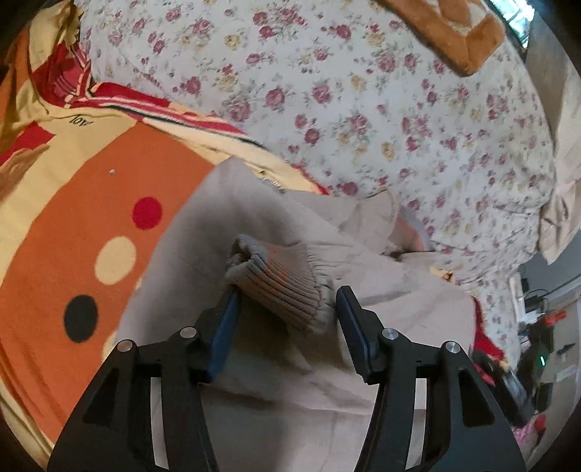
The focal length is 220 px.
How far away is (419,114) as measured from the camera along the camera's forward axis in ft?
0.845

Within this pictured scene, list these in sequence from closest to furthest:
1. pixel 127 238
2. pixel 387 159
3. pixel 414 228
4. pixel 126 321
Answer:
pixel 126 321 < pixel 127 238 < pixel 387 159 < pixel 414 228

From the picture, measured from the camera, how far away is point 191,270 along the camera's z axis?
13.7cm

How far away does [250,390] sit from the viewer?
11.1 cm

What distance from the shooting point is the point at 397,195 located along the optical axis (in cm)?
29.9

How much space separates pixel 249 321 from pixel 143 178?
0.162 meters

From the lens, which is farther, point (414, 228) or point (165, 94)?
point (414, 228)

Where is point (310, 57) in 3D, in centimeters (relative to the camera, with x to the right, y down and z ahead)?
(2.9, -23.1, 21.6)

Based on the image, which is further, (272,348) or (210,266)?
(210,266)

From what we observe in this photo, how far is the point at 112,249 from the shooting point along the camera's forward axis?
5.09 inches

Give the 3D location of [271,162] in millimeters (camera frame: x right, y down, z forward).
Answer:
(-20, -96, 272)

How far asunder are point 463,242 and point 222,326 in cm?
47.4

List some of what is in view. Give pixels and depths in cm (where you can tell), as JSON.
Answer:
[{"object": "orange blanket", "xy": [55, 254]}, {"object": "beige garment", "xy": [381, 291]}, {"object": "floral quilt", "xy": [363, 109], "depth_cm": 24.8}]

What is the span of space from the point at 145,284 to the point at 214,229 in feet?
0.215

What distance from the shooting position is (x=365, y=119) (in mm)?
254

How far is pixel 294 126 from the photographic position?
257 mm

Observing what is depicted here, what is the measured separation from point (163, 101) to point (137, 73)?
7.2cm

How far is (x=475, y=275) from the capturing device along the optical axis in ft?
1.346
